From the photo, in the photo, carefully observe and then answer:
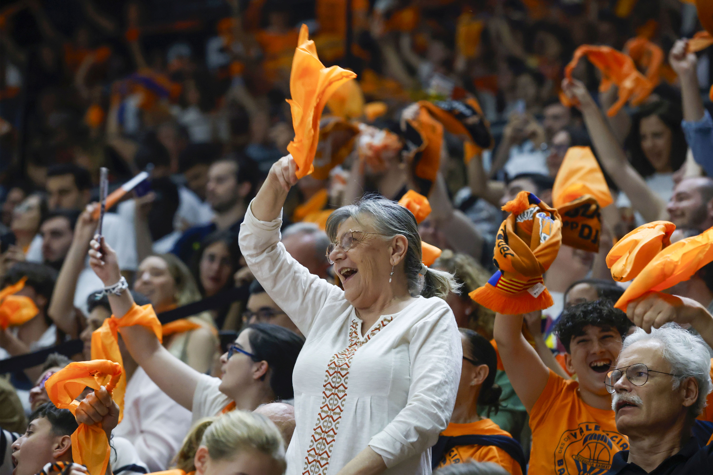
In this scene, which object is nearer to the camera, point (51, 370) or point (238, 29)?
point (51, 370)

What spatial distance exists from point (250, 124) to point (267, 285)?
31.5ft

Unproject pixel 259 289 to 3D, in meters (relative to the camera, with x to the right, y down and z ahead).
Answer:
(-0.42, 0.23, 7.31)

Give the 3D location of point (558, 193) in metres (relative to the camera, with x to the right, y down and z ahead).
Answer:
(0.80, -0.18, 6.65)

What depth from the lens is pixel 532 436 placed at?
5.53 m

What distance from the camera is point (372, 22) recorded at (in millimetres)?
16328

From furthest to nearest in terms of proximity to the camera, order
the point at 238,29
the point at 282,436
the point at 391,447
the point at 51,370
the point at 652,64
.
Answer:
the point at 238,29
the point at 652,64
the point at 51,370
the point at 282,436
the point at 391,447

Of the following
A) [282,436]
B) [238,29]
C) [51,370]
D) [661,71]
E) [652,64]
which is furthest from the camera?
[238,29]

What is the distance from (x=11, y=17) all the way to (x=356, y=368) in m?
14.8

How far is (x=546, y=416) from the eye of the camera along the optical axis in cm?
532

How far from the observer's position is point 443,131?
8.89 meters

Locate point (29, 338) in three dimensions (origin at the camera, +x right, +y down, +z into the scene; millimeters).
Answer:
(-1770, 546, 9055)

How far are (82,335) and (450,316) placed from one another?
11.0 feet

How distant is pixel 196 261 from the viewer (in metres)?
9.42

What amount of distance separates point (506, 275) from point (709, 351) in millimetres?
625

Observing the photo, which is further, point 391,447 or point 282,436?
point 282,436

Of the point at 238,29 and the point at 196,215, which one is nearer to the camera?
the point at 196,215

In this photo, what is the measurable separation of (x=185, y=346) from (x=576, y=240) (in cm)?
237

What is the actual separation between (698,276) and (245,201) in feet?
16.9

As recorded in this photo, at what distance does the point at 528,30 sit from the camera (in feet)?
45.5

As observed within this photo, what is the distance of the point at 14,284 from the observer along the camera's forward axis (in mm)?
9227

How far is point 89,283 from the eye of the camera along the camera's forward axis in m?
9.82

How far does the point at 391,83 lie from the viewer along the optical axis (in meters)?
14.4
